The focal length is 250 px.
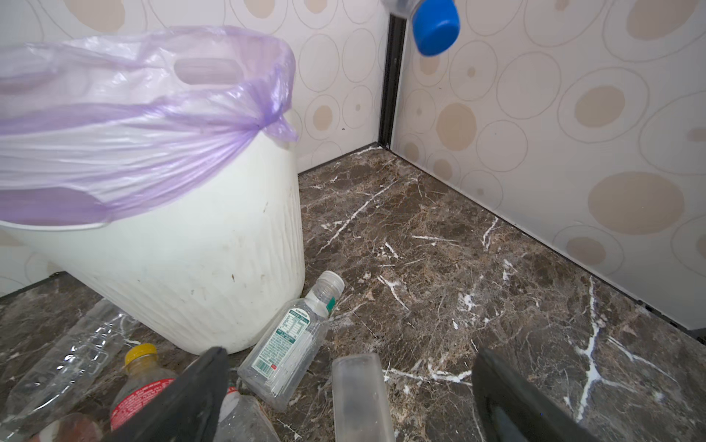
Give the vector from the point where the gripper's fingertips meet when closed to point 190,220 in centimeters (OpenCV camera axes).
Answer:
(-11.2, -5.1, 8.0)

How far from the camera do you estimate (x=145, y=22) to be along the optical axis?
358mm

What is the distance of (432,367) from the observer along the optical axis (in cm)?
32.1

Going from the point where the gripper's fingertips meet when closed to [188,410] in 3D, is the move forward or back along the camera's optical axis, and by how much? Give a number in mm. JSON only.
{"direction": "back", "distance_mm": 23}

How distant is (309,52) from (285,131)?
0.413 m

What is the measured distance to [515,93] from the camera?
1.540 ft

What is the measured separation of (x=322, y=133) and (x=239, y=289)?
0.483 metres

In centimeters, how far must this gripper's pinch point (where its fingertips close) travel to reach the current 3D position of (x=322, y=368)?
26.2

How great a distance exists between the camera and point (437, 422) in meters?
0.282

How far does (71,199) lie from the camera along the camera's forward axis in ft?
0.445

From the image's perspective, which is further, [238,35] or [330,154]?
[330,154]

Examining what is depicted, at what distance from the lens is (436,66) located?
0.570 m

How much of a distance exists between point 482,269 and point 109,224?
0.472 meters

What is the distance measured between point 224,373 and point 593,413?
0.416 metres

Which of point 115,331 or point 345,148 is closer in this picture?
point 115,331

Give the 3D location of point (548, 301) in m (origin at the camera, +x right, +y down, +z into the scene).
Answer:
(0.309, 0.117, 0.384)

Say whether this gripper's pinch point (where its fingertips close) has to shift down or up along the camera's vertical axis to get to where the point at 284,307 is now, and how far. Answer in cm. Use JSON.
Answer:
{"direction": "down", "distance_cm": 5.4}

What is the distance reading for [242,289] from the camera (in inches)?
10.00

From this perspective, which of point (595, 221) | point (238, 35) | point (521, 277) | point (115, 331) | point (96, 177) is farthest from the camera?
point (595, 221)

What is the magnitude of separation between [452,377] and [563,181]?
0.402 meters

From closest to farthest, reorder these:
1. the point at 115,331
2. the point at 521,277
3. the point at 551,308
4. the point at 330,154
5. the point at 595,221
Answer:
1. the point at 115,331
2. the point at 551,308
3. the point at 521,277
4. the point at 595,221
5. the point at 330,154

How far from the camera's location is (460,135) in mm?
590

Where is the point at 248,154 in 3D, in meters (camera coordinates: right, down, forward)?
(-0.075, -0.045, 0.182)

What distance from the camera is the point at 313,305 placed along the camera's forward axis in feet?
1.069

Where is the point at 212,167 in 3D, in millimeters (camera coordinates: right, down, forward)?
(-91, -33, 162)

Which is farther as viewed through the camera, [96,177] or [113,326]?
[113,326]

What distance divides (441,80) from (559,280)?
450 mm
